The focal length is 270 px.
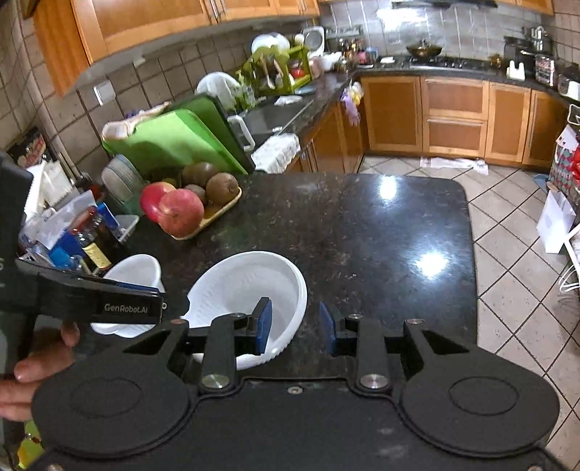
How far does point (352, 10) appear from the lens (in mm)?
1894

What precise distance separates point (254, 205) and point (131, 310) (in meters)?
0.330

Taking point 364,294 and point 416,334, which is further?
point 364,294

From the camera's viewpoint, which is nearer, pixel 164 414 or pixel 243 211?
pixel 164 414

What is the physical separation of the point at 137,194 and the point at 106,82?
2.345 ft

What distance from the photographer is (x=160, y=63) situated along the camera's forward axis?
97.0 centimetres

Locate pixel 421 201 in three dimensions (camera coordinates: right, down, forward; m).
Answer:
(0.181, -0.053, 0.367)

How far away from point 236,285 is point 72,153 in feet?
3.122

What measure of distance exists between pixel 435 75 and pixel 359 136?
33.34 inches

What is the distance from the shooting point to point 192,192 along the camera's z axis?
408mm

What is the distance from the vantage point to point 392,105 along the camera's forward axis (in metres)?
1.991

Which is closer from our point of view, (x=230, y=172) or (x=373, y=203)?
(x=373, y=203)

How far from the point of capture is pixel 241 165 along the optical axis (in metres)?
0.639

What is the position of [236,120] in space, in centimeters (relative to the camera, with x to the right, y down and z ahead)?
(-14.4, -27.3, 57.7)

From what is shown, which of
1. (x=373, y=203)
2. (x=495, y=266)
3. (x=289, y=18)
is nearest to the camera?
(x=373, y=203)

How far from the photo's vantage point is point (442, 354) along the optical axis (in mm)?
70

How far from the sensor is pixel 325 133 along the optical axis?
4.572ft

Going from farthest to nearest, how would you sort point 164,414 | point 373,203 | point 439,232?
1. point 373,203
2. point 439,232
3. point 164,414

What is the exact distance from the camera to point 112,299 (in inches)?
5.05

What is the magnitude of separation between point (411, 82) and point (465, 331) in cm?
219.0

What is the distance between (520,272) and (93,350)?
185.2 centimetres

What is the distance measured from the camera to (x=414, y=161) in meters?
2.241

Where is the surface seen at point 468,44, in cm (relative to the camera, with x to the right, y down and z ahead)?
(163.1, -185.5, 168.4)
